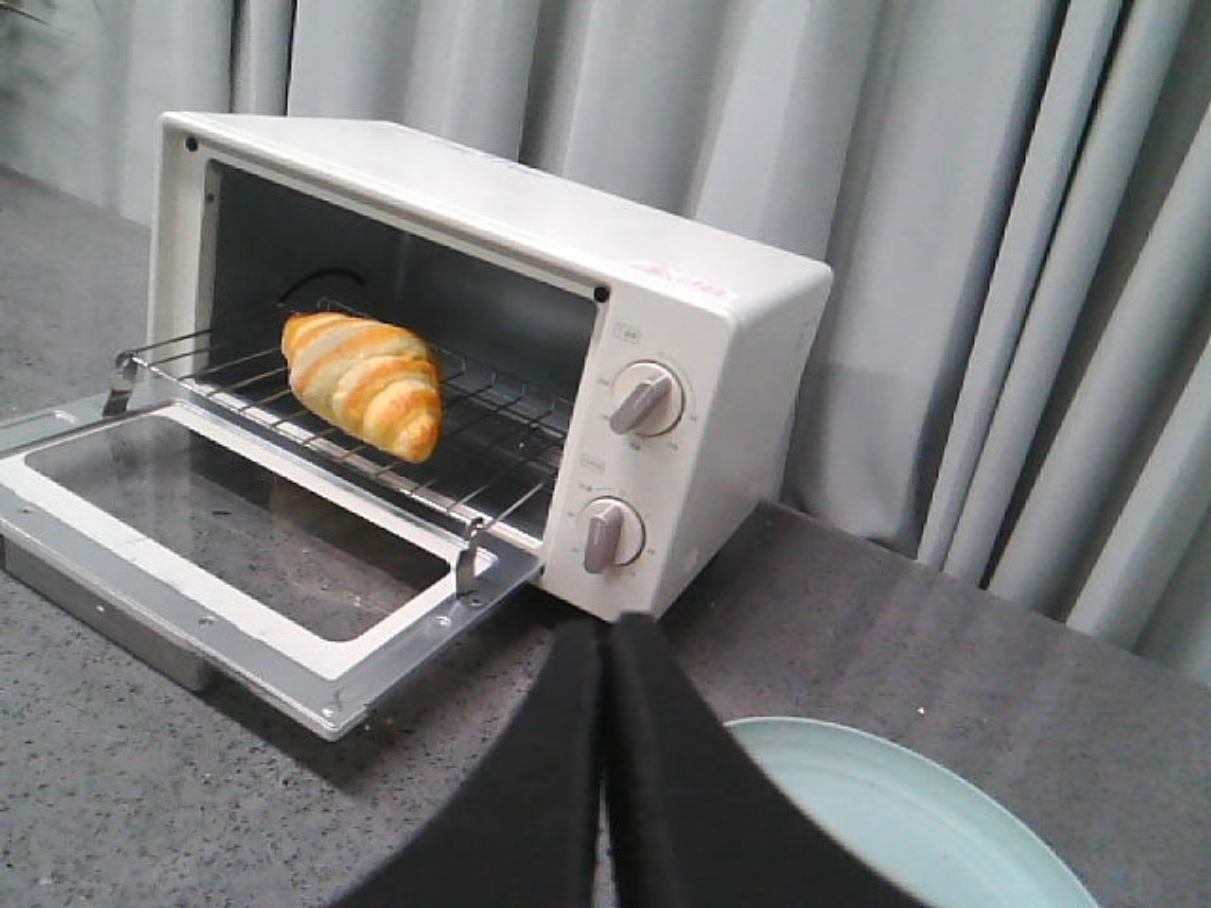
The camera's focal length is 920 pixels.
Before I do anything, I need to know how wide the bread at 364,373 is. It measures about 6 centimetres.
